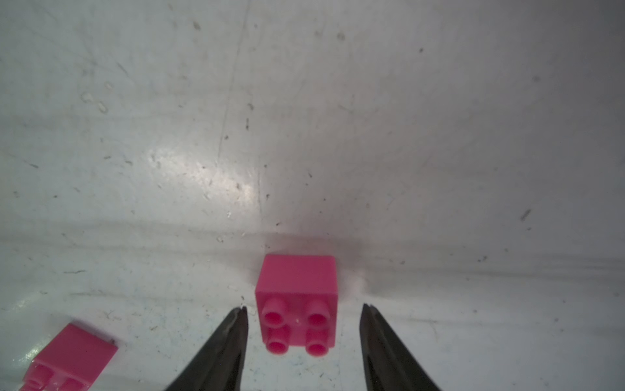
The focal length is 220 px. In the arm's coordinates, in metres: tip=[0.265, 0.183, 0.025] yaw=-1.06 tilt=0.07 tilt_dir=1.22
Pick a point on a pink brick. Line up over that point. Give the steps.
Pink brick: pixel (297, 305)
Going straight down, the gripper lands at: (304, 320)
Offset right in the image ≈ -0.002 m
Offset up in the image ≈ 0.016 m
Image right, in the arm's axes = (cos(yaw), sin(yaw)) = (cos(-1.06), sin(-1.06)) = (0.489, -0.872)
Image up, in the arm's axes = (-sin(yaw), cos(yaw)) = (0.872, 0.489)
Move = offset right × image right + offset up × image up = -0.002 × (0.489, -0.872) + 0.016 × (0.872, 0.489) = (0.013, 0.010) m
Target = tip + move = (0.265, 0.183) + (0.013, 0.010) = (0.278, 0.193) m
Length of the move = √(0.013² + 0.010²) = 0.016 m
Lined up already (within 0.02 m)? 0.016 < 0.02, so yes
